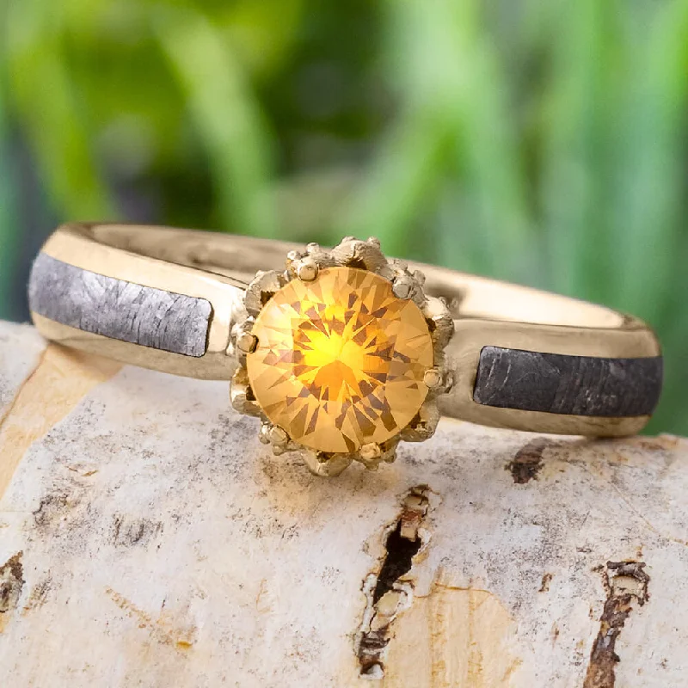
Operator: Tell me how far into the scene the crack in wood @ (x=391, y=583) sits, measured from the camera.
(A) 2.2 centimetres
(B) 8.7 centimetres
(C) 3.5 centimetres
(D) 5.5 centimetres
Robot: C
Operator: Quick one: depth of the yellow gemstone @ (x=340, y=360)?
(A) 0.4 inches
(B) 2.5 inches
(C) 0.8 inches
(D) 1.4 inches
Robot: D
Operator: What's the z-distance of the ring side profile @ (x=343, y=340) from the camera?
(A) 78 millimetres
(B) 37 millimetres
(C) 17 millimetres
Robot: B
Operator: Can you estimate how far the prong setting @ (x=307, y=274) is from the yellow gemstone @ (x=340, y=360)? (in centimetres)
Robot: 0.3 centimetres
